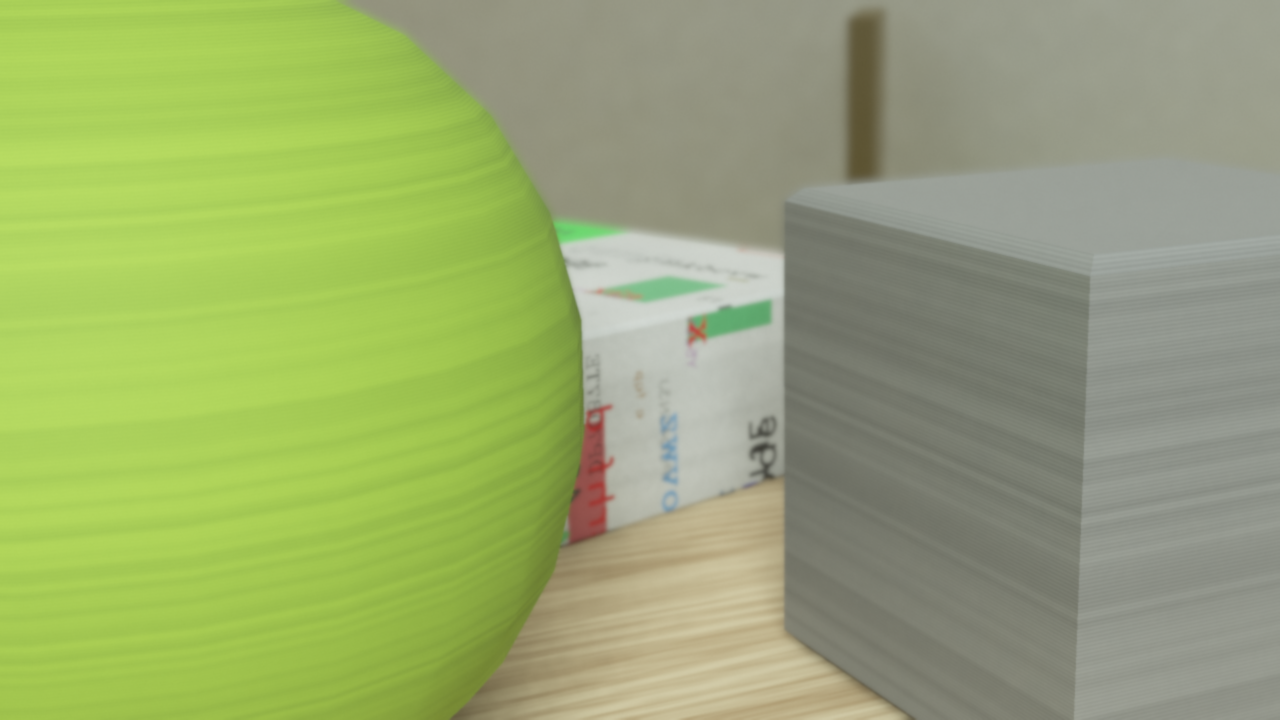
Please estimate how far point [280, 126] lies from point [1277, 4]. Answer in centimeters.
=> 376 centimeters
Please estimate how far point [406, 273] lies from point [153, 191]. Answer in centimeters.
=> 2 centimeters
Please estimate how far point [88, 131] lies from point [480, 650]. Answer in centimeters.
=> 5 centimeters
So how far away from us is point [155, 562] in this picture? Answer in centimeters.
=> 12 centimeters
